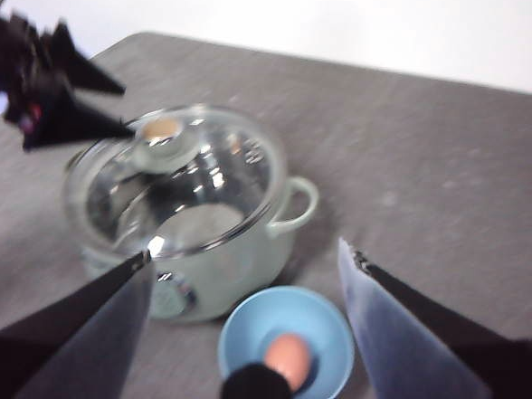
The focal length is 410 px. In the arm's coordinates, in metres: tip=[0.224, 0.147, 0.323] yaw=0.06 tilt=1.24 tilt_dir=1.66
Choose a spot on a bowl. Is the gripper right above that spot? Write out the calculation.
Bowl: pixel (242, 349)
Spot straight below the gripper: below the picture
Error right in the picture: about -0.025 m
Error up in the picture: about 0.114 m
Picture right, in the arm's axes = (cos(yaw), sin(yaw)) = (cos(0.06), sin(0.06)) = (0.998, 0.060)
Picture up, in the arm's axes = (-sin(yaw), cos(yaw)) = (-0.060, 0.998)
Move = error right * picture right + error up * picture up = -0.025 * (0.998, 0.060) + 0.114 * (-0.060, 0.998) = (-0.032, 0.112) m
Goal = tip + move = (0.224, 0.147) + (-0.032, 0.112) = (0.192, 0.259) m
Length of the move = sqrt((-0.032)^2 + 0.112^2) = 0.116 m
Lined up (within 0.02 m)? 0.116 >= 0.02, so no
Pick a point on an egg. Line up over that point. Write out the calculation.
Egg: pixel (288, 356)
Spot straight below the gripper: below the picture
Error right in the picture: about 0.019 m
Error up in the picture: about 0.097 m
Picture right, in the arm's axes = (cos(yaw), sin(yaw)) = (cos(0.06), sin(0.06)) = (0.998, 0.060)
Picture up, in the arm's axes = (-sin(yaw), cos(yaw)) = (-0.060, 0.998)
Move = error right * picture right + error up * picture up = 0.019 * (0.998, 0.060) + 0.097 * (-0.060, 0.998) = (0.013, 0.098) m
Goal = tip + move = (0.224, 0.147) + (0.013, 0.098) = (0.237, 0.245) m
Length of the move = sqrt(0.013^2 + 0.098^2) = 0.099 m
Lined up to begin with (within 0.02 m)? 0.099 >= 0.02, so no
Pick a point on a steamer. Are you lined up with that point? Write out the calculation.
Steamer: pixel (224, 263)
Spot straight below the gripper: below the picture
Error right in the picture: about -0.036 m
Error up in the picture: about 0.153 m
Picture right, in the arm's axes = (cos(yaw), sin(yaw)) = (cos(0.06), sin(0.06)) = (0.998, 0.060)
Picture up, in the arm's axes = (-sin(yaw), cos(yaw)) = (-0.060, 0.998)
Move = error right * picture right + error up * picture up = -0.036 * (0.998, 0.060) + 0.153 * (-0.060, 0.998) = (-0.045, 0.151) m
Goal = tip + move = (0.224, 0.147) + (-0.045, 0.151) = (0.179, 0.298) m
Length of the move = sqrt((-0.045)^2 + 0.151^2) = 0.158 m
Lined up (within 0.02 m)? 0.158 >= 0.02, so no
